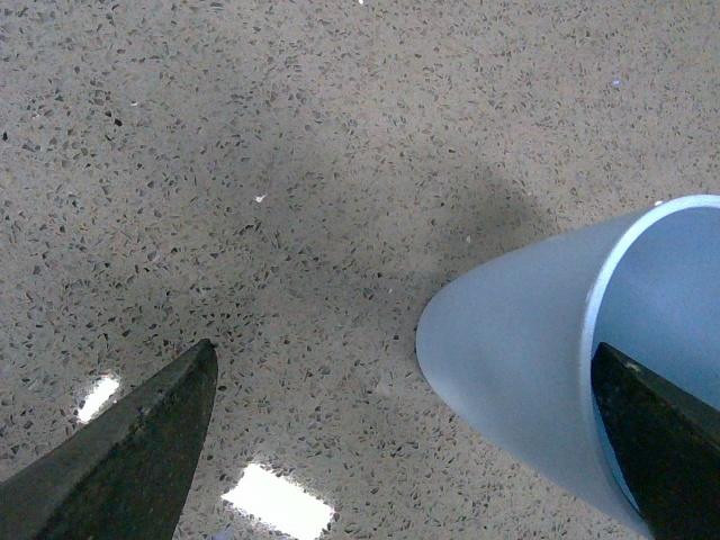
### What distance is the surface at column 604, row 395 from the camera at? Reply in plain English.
The surface at column 604, row 395 sits about 97 mm away.

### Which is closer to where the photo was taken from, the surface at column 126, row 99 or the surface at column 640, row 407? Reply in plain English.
Pretty sure it's the surface at column 640, row 407.

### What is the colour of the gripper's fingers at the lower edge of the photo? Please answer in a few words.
Black or very dark grey.

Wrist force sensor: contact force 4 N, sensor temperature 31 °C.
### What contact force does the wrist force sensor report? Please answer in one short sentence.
The reported contact force is 4 N.

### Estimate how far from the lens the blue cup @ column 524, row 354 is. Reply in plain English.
I'd estimate 103 mm.

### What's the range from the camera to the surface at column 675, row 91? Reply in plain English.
255 mm or so.

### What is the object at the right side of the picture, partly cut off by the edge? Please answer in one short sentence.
It is a cup.

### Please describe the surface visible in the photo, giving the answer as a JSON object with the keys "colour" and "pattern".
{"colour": "grey", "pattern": "speckled"}

